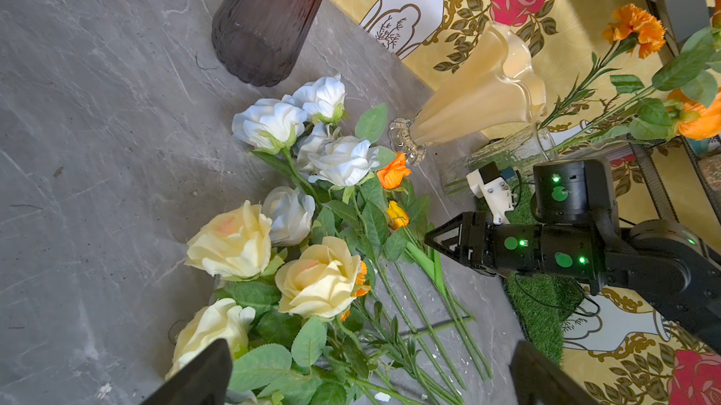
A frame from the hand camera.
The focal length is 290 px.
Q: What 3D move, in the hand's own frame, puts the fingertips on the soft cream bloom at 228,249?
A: 10.9 cm left, then 5.2 cm down, then 12.1 cm forward
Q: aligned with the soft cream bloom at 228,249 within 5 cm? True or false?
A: False
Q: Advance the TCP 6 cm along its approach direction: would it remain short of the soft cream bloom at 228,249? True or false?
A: True
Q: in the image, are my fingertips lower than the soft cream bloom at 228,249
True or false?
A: True
